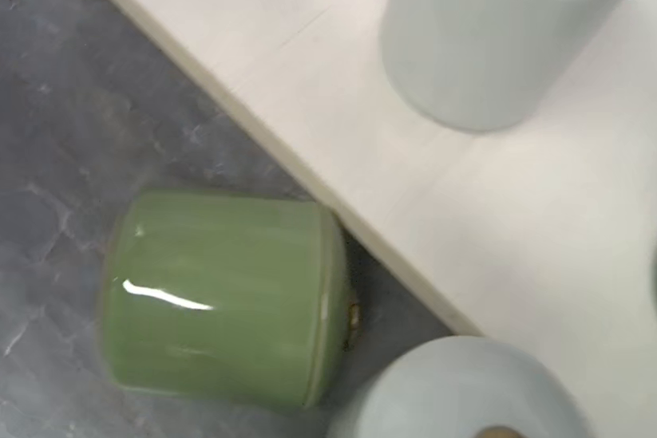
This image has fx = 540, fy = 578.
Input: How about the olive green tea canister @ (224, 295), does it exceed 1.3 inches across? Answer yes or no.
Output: yes
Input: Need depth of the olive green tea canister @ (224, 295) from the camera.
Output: around 6.6 inches
